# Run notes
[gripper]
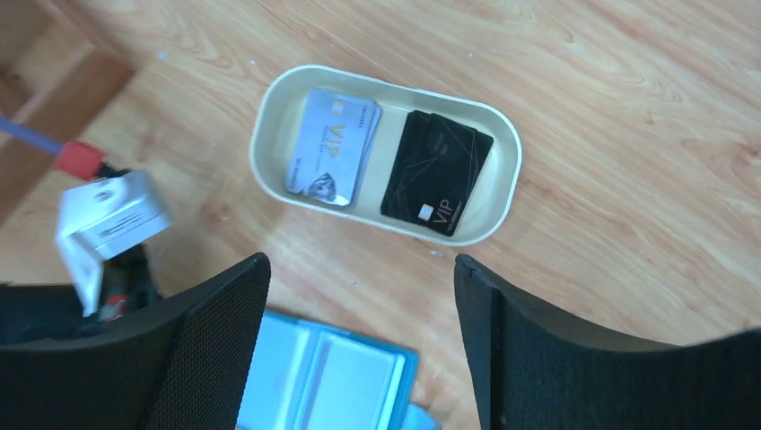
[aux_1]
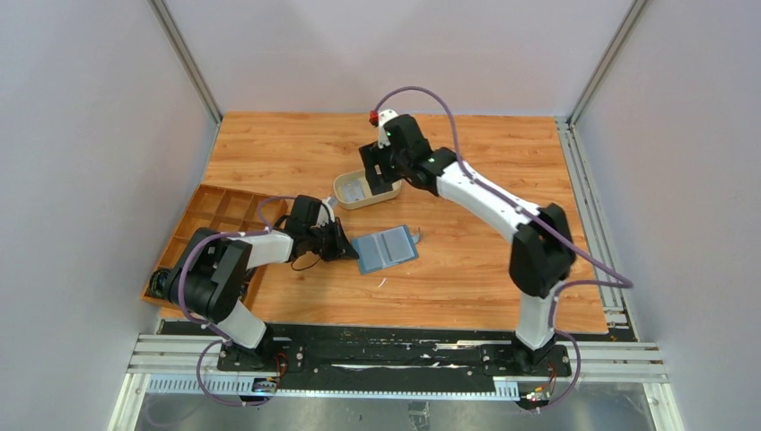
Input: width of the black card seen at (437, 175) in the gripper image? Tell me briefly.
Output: I'd put it at 66 mm.
